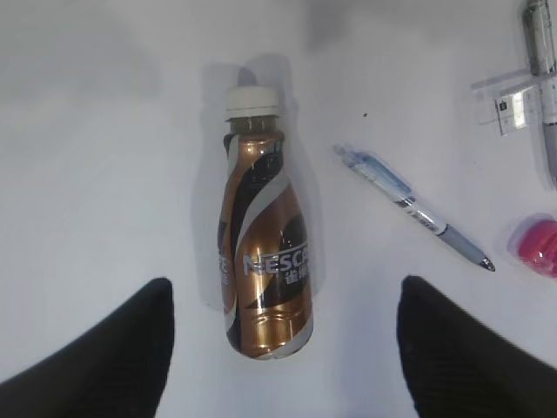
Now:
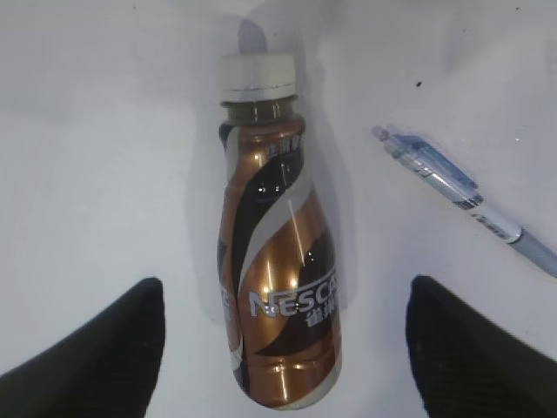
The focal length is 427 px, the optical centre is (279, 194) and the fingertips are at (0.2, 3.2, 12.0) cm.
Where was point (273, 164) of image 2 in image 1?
[262, 160]
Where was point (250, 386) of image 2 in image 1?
[241, 338]
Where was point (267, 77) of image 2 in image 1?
[259, 100]
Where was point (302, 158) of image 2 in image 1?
[282, 159]
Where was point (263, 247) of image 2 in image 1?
[254, 221]
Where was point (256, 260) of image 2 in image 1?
[249, 230]
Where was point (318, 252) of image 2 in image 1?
[294, 228]
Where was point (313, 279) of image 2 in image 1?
[291, 246]
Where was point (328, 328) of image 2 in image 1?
[301, 290]
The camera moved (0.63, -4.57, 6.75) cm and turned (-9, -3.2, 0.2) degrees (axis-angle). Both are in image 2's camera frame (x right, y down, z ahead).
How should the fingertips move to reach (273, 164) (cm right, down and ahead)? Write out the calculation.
In image 1: (262, 160)
Lens distortion: small
With the camera's turn undone = (262, 160) rotated by (9, 3.2, -0.2) degrees = (286, 91)
Disparity in y = 91 − 164 = -73 px
Pixels from centre = 91 − 194 = -103 px
Depth = (focal length × move down − pixels from centre × move ahead) / disparity = (427 × (-4.57) − (-103) × 6.75) / (-73) = (-1951.39 − (-695.25)) / (-73) = -1256.14 / (-73) = 17.2 cm
Right of the camera = (x − centre x) × depth / focal length = (273 − 279) × 17.2 / 427 = -0.2 cm
Down from the camera = (y − centre y) × depth / focal length = (164 − 194) × 17.2 / 427 = -1.2 cm
From the fingertips = (right, down, depth) − fingertips = (-0.2, -1.2, 17.2) − (0.2, 3.2, 12.0) = (-0.4, -4.4, 5.2) cm
Between the fingers? no
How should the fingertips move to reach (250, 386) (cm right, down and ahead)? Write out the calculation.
In image 1: (241, 338)
Lens distortion: small
With the camera's turn undone = (241, 338) rotated by (9, 3.2, -0.2) degrees = (266, 266)
Disparity in y = 266 − 386 = -120 px
Pixels from centre = 266 − 194 = 72 px
Depth = (focal length × move down − pixels from centre × move ahead) / disparity = (427 × (-4.57) − 72 × 6.75) / (-120) = (-1951.39 − 486) / (-120) = -2437.39 / (-120) = 20.3 cm
Right of the camera = (x − centre x) × depth / focal length = (250 − 279) × 20.3 / 427 = -1.4 cm
Down from the camera = (y − centre y) × depth / focal length = (386 − 194) × 20.3 / 427 = 9.1 cm
From the fingertips = (right, down, depth) − fingertips = (-1.4, 9.1, 20.3) − (0.2, 3.2, 12.0) = (-1.6, 5.9, 8.3) cm
Between the fingers? no
